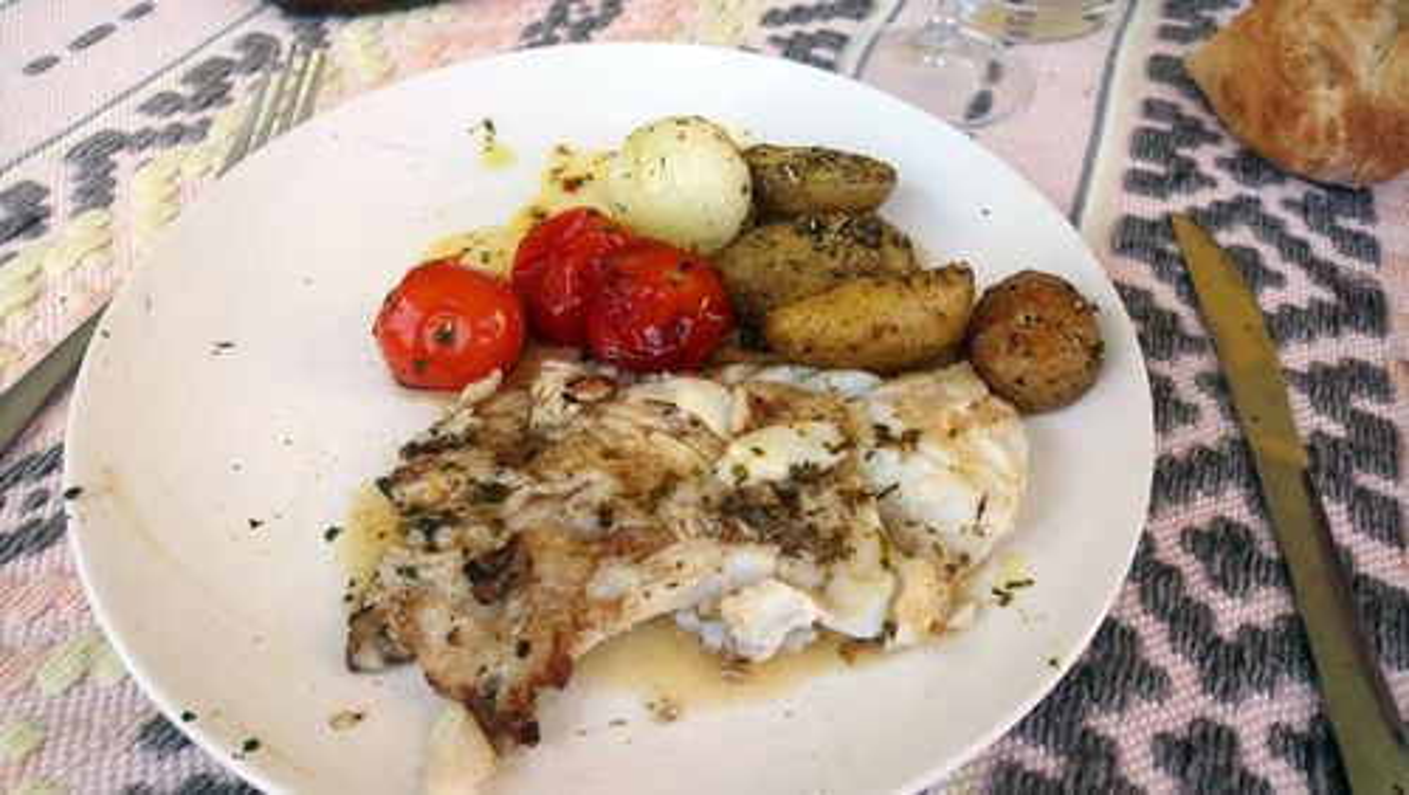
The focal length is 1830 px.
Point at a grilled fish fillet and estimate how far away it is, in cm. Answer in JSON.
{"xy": [680, 520], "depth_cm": 37.7}
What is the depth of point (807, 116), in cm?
49.6
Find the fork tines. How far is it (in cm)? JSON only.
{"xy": [280, 100], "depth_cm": 52.1}
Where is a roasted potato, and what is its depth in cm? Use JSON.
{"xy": [877, 322], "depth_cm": 42.0}
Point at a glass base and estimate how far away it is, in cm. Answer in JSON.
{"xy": [951, 71], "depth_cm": 55.2}
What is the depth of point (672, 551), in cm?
37.1
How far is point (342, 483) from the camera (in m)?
0.41
